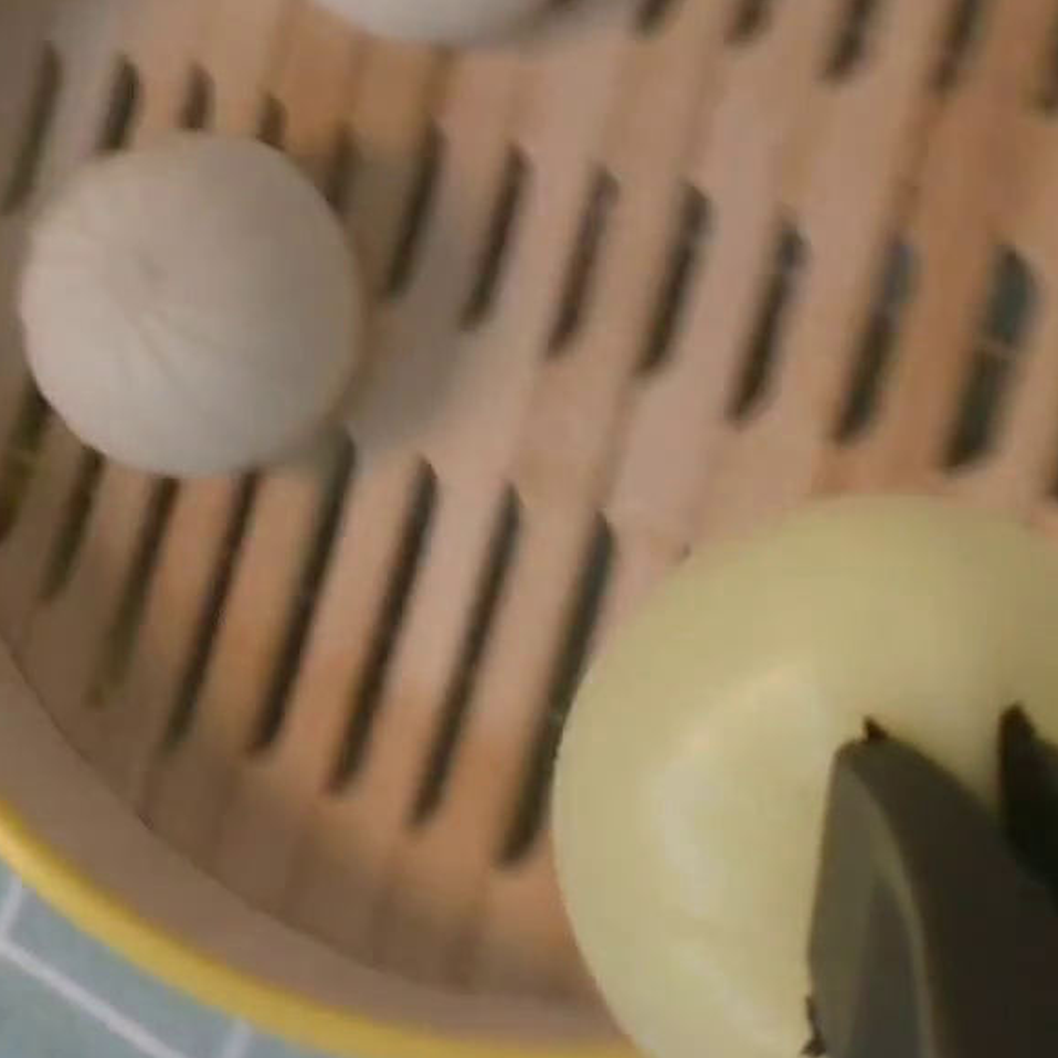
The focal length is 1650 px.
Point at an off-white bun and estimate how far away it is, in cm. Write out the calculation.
Location: (187, 282)
Endpoints: (27, 356), (354, 264)
Span in the image = sqrt((354 - 27)^2 + (356 - 264)^2) = 340 px
Physical span ≈ 4.9 cm
Distance from the camera = focal length * physical span / span in the image = 1650 * 4.9 / 340 = 23.8 cm
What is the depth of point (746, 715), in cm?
11.5
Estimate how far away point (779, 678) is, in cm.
11.4
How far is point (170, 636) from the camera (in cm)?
26.4
